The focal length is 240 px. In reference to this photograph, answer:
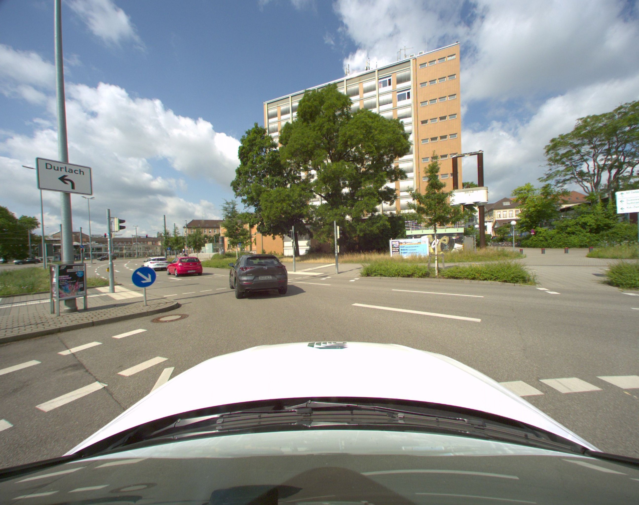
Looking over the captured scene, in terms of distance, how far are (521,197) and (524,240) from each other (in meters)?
7.25

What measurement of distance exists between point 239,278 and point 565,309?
8.66m

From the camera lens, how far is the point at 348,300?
24.5 feet

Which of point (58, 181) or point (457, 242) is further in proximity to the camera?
point (457, 242)

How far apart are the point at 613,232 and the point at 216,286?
4492cm

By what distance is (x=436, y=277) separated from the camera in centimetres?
1169

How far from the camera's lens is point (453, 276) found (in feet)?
37.0

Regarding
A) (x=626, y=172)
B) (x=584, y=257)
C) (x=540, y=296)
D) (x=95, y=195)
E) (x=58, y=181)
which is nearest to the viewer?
(x=58, y=181)

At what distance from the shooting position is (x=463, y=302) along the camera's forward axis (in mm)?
6718

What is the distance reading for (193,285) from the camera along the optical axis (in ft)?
40.5

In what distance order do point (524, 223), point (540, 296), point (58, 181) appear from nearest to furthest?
1. point (58, 181)
2. point (540, 296)
3. point (524, 223)

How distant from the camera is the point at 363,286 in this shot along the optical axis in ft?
33.5

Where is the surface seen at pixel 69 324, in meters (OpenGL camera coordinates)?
(-5.46, -1.56, -5.12)

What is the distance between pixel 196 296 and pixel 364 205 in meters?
18.9

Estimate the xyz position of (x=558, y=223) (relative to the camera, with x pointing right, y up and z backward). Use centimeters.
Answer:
(3208, 378, -3275)

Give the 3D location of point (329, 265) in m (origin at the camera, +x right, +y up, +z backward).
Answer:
(0.46, -1.28, -21.09)

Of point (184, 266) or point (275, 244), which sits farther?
point (275, 244)

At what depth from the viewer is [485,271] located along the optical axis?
10462mm

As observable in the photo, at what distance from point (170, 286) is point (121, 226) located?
3451mm

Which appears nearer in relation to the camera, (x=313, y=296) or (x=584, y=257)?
(x=313, y=296)

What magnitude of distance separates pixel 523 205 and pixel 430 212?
4048 cm

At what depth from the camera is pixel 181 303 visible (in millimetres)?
7574

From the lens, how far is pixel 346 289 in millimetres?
9762
